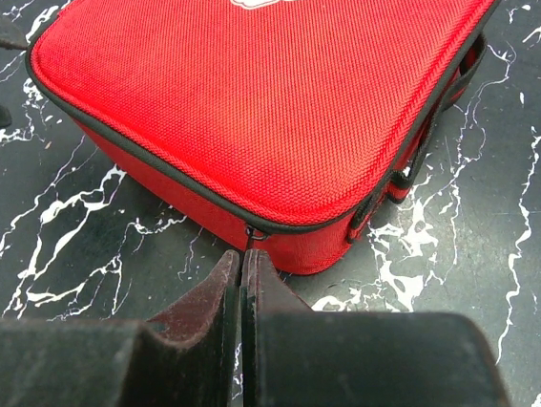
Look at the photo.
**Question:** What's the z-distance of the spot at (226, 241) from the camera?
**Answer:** around 242 mm

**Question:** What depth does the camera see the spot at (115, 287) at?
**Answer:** around 253 mm

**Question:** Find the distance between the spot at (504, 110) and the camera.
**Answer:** around 280 mm

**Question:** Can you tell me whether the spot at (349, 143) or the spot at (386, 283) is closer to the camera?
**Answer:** the spot at (349, 143)

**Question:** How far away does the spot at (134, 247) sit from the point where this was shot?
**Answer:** around 263 mm

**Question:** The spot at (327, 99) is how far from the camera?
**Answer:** around 172 mm

